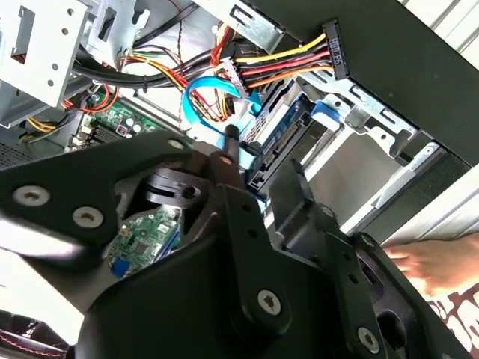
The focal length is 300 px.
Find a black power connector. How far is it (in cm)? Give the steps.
Position in the image: (334, 49)
Edge pixels: (329, 21), (342, 78)
Apparent size = √((342 − 329)² + (78 − 21)²) = 58 px
True size ≈ 2.4 cm
Distance from the camera = focal length × true size / apparent size = 300 × 2.4 / 58 = 12.4 cm
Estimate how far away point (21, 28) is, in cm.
15.0
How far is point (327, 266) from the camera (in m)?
0.092
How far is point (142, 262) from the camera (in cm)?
44.2
